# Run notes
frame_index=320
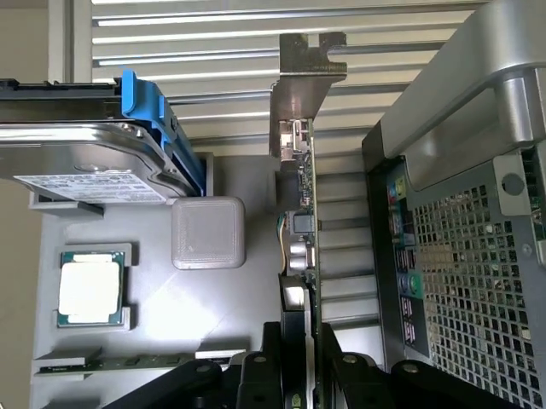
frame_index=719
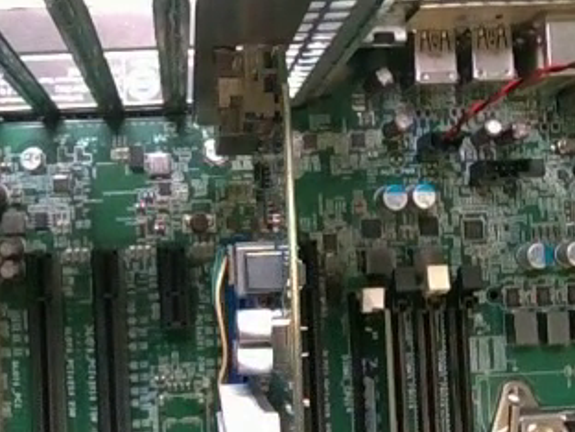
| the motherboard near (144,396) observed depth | 8.8 inches. |
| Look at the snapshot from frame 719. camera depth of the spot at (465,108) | 9.7 inches. |
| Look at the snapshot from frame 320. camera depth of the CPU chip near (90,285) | 9.6 inches. |
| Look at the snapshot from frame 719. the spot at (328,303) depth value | 9.3 inches. |
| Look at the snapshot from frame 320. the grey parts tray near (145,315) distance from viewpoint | 10.1 inches. |
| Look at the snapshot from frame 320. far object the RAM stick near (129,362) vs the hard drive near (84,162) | The RAM stick. |
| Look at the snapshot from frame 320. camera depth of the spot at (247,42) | 12.0 inches. |
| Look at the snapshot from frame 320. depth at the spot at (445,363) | 7.8 inches. |
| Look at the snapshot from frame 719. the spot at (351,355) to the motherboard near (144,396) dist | 2.6 inches. |
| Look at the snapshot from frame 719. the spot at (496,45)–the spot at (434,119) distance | 1.1 inches. |
